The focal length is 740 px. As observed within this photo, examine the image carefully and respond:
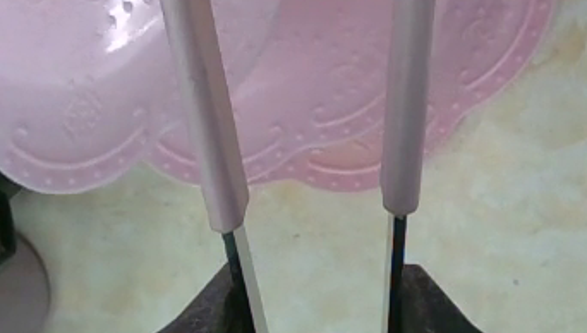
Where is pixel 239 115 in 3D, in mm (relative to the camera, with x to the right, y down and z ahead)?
(-20, -19, 288)

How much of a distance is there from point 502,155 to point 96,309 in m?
0.260

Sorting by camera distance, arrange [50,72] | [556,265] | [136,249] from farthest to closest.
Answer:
[136,249]
[556,265]
[50,72]

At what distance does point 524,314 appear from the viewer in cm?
36.8

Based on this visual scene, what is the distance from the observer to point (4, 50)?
197 mm

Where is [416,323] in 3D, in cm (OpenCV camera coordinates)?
(1.8, 2.3, 10.7)

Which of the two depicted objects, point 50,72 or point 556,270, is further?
point 556,270

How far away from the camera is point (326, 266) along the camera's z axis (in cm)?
40.2

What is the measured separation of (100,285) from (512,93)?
267 mm

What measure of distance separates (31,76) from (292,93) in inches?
4.18

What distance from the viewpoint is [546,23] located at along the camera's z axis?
0.324 metres

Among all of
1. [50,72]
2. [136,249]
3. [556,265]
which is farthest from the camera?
[136,249]

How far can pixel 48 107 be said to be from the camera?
19.4 cm

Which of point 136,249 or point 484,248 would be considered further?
point 136,249

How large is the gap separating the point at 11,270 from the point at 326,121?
25.4cm

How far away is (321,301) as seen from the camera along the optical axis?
1.333ft

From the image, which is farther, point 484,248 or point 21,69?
point 484,248

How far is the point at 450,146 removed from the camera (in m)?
0.366

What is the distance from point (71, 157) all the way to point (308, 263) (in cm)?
23.2

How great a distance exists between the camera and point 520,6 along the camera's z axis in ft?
1.074

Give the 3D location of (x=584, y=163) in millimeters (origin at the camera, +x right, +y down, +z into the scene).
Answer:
(139, -1, 345)

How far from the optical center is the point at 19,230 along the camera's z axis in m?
0.469

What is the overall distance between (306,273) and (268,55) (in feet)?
0.531
